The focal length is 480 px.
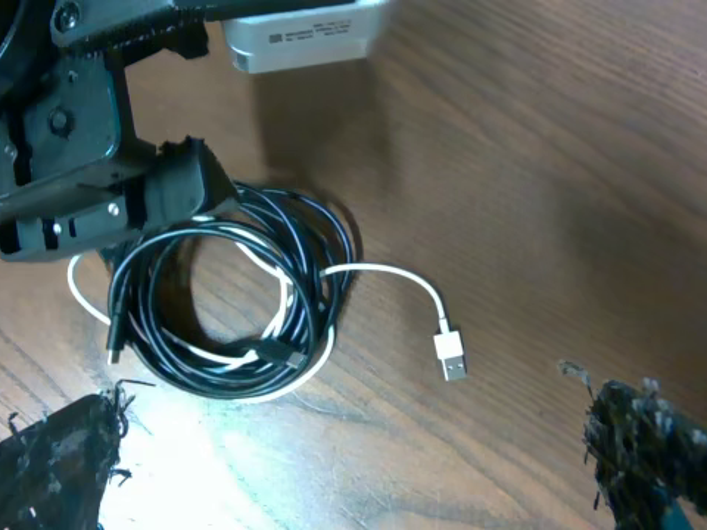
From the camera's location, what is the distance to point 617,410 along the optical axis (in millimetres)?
88

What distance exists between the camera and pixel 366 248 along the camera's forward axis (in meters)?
0.284

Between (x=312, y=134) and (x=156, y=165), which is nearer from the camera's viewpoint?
(x=156, y=165)

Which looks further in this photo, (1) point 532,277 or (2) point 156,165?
(1) point 532,277

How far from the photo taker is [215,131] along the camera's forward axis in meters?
0.297

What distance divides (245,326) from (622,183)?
0.243m

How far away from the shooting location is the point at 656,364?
0.274m

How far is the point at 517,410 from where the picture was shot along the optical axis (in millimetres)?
267

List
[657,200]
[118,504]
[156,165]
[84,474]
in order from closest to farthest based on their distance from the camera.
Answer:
[84,474] → [156,165] → [118,504] → [657,200]

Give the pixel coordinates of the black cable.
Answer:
(168, 354)

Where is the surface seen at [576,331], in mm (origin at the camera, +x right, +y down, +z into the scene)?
(128, 38, 277)

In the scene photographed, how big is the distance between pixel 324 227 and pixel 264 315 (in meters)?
0.063

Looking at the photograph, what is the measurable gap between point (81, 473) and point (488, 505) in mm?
231

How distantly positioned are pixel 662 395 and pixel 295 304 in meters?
0.210

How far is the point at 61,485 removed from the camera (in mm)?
80

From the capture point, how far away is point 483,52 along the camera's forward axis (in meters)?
0.312

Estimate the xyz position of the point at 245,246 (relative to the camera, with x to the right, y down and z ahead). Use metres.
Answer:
(-0.061, -0.010, 0.268)

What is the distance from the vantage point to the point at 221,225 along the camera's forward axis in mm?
258
